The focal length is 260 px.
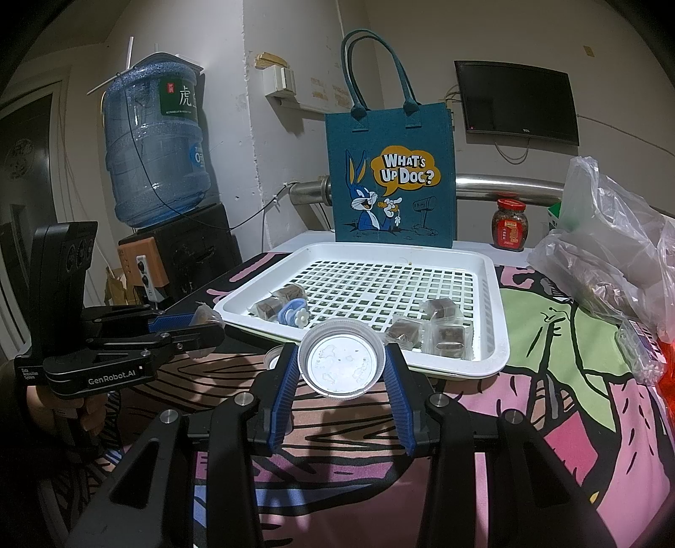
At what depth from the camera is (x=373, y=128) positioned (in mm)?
460

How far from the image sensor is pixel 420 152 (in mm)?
438

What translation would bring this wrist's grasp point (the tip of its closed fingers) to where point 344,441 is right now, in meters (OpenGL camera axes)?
(0.002, -0.079, -0.034)

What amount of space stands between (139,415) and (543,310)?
48.0 centimetres

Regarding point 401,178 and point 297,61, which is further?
point 297,61

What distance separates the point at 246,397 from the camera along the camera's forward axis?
7.5 cm

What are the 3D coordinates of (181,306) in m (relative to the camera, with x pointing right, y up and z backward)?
(-0.269, -0.040, -0.382)

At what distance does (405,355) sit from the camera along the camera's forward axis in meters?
0.191

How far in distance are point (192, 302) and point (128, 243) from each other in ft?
0.939

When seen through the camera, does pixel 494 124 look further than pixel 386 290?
Yes

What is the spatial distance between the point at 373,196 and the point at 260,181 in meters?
0.275

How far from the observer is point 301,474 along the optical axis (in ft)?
0.458

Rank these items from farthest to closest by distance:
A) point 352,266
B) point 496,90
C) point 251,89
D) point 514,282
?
point 496,90
point 251,89
point 352,266
point 514,282

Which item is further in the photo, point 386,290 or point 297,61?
point 297,61

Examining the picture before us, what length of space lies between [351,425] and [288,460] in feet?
0.183

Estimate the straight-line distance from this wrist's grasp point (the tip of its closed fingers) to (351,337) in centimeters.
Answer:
1.1

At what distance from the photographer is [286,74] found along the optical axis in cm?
50.3

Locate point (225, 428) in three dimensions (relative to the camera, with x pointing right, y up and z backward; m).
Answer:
(-0.032, -0.042, -0.060)

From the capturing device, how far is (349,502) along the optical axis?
0.118m

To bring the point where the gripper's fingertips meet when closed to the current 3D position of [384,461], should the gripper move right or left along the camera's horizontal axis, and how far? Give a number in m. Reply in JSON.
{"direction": "right", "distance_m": 0.030}

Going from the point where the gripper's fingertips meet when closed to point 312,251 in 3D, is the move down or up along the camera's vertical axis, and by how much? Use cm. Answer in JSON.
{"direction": "up", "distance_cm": 9.4}

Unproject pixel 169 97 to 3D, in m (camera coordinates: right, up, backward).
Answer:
(-0.364, 0.398, -0.356)

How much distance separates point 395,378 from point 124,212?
63.1 cm

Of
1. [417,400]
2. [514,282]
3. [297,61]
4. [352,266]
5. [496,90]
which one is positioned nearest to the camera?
[417,400]

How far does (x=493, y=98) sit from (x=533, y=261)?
134.9 cm

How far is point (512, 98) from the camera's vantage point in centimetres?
94.5

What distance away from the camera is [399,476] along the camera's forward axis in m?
0.131
